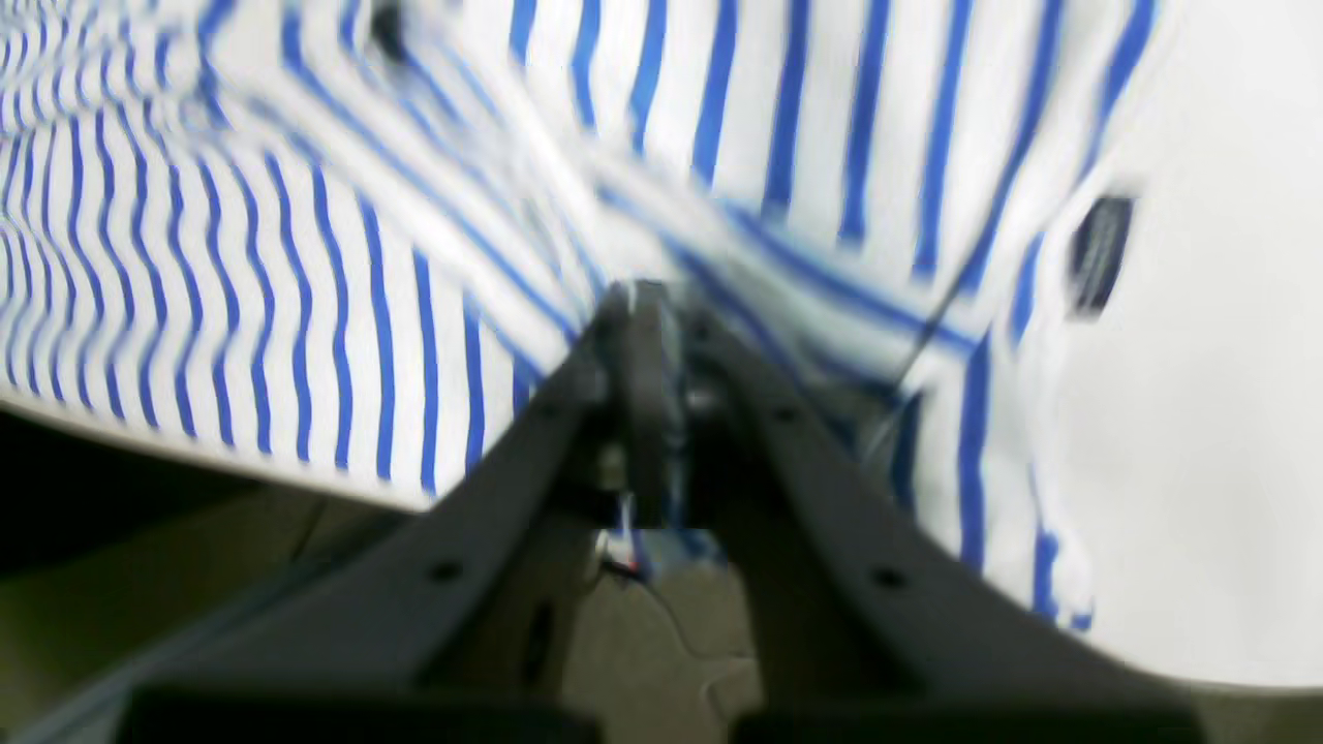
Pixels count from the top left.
hey which is further back, the small dark tag or the T-shirt

T-shirt

Report the longest visible dimension of the small dark tag. Report lengths in cm. A rough figure will do. Digits only.

3

